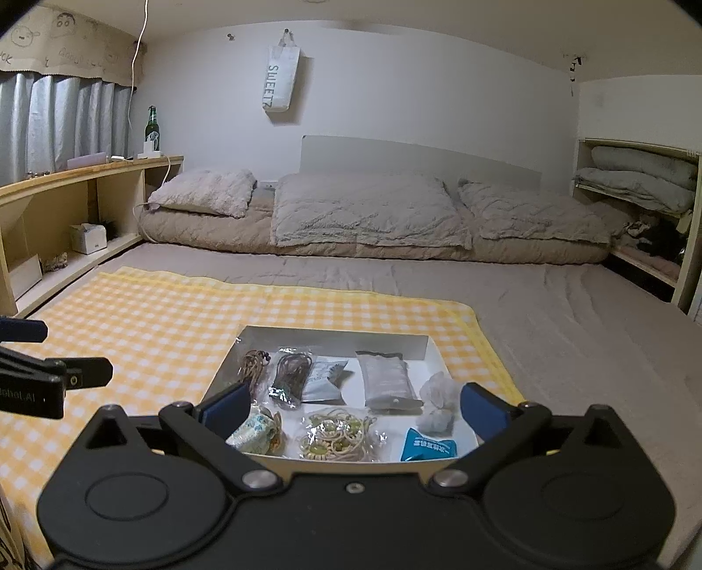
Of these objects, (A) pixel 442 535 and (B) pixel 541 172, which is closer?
(A) pixel 442 535

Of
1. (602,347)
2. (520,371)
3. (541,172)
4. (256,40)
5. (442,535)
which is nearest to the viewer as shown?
(442,535)

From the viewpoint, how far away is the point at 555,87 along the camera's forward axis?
1159 millimetres

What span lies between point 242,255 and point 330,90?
81.0cm

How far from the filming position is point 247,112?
46.53 inches

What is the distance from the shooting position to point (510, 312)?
762 millimetres

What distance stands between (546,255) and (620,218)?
579 millimetres

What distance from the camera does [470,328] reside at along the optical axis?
0.678m

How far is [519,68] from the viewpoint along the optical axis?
3.686 feet

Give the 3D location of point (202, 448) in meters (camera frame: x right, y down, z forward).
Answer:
(-0.035, 0.033, 0.063)

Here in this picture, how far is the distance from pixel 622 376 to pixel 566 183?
1312mm

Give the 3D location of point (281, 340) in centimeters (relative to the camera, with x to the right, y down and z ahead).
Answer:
(-12.8, 5.9, 53.5)

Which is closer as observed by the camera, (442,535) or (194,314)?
(442,535)

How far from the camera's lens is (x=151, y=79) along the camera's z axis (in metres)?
1.031

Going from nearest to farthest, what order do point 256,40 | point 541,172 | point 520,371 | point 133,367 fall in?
1. point 133,367
2. point 520,371
3. point 256,40
4. point 541,172

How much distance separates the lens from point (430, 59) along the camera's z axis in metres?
1.118

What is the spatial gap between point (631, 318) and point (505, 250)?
1.750 ft

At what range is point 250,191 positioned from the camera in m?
1.145

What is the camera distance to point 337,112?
1.219 m

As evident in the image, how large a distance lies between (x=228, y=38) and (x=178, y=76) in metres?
0.289

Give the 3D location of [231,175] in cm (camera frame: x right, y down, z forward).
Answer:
(-48.0, -48.5, 109.5)

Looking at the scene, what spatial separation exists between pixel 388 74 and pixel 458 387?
1.331 meters

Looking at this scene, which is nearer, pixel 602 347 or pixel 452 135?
pixel 602 347
